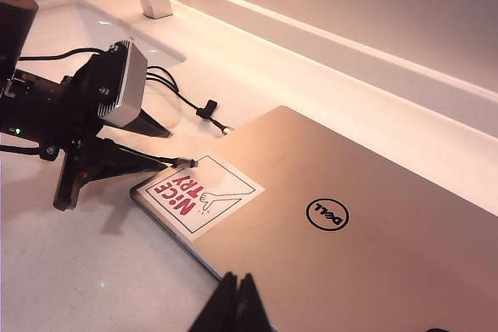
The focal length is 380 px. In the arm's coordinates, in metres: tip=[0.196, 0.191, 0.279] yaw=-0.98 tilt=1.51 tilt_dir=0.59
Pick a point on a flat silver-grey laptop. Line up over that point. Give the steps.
Flat silver-grey laptop: at (372, 276)
Where the gripper would land: below the picture
Gap right in the picture ≈ 0.097 m
Gap up in the picture ≈ 0.139 m
Picture right, in the arm's axes = (cos(yaw), sin(yaw)) = (cos(-0.98), sin(-0.98)) = (0.557, -0.830)
Picture up, in the arm's axes = (-sin(yaw), cos(yaw)) = (0.830, 0.557)
Move = gap right · picture right + gap up · picture up = 0.097 · (0.557, -0.830) + 0.139 · (0.830, 0.557) = (0.169, -0.003) m
Goal = tip + move = (0.196, 0.191) + (0.169, -0.003) = (0.365, 0.188) m
Length of the move = √(0.169² + (-0.003)²) = 0.169 m
Already lined up (within 0.02 m)? 0.169 ≥ 0.02, so no
